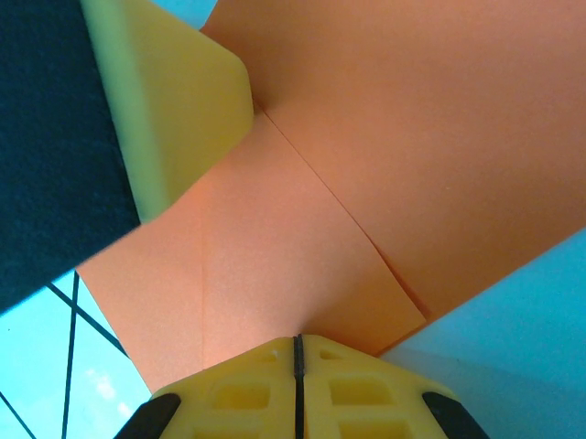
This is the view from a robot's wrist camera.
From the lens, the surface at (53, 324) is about 17cm away.
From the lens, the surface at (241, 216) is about 10cm away.
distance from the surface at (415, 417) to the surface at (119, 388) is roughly 13cm
